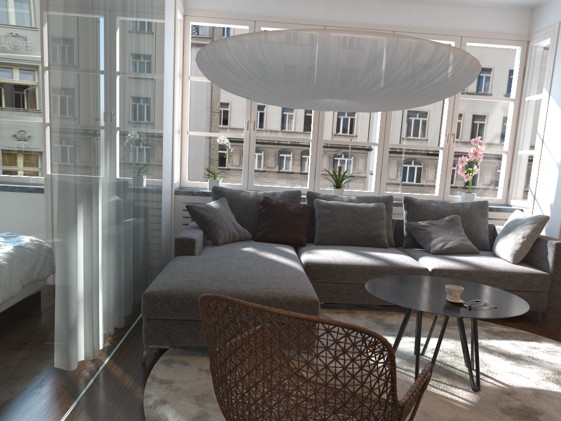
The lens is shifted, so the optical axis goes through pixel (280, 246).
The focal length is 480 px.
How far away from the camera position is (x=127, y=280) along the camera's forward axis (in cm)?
301

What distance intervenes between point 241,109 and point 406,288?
197 ft

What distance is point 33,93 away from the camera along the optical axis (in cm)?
164

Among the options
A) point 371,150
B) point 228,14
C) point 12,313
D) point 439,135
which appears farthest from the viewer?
point 371,150

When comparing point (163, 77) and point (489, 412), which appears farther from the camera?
point (163, 77)

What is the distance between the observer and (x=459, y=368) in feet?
9.18

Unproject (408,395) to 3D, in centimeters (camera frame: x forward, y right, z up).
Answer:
(148, 39, -45)

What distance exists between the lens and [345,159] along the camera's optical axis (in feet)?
188

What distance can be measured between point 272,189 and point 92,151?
2871mm

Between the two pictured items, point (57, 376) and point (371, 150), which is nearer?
point (57, 376)

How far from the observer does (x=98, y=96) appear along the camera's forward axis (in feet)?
7.58

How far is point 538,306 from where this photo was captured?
3758mm

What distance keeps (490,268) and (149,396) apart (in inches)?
107

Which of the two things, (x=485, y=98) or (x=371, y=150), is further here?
(x=371, y=150)

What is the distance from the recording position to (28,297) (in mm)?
1668

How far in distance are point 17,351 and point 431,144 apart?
54182mm

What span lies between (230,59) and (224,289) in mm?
1190

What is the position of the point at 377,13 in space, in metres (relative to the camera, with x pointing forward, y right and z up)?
(4.78, 0.96, 2.30)

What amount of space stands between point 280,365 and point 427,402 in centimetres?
128

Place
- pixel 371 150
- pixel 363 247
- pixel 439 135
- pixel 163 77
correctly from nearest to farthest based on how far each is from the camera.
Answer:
pixel 163 77, pixel 363 247, pixel 439 135, pixel 371 150

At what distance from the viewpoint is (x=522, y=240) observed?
3.90 m

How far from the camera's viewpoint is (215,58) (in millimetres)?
2228

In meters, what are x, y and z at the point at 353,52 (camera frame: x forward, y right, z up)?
(1.93, 0.29, 0.77)
